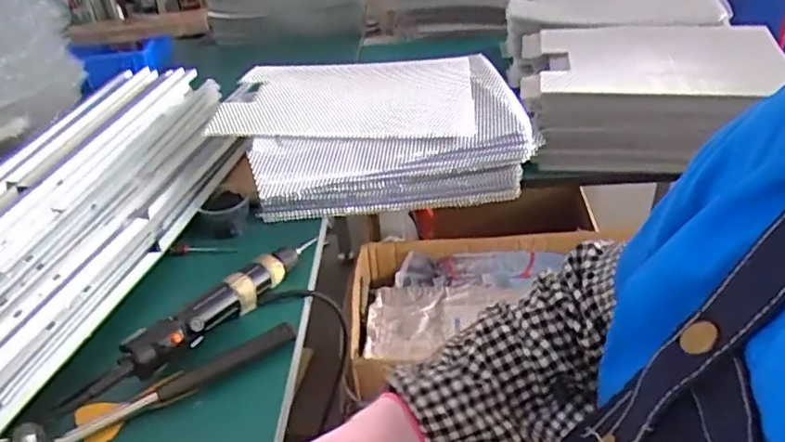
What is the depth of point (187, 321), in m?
0.579
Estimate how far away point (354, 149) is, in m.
0.747
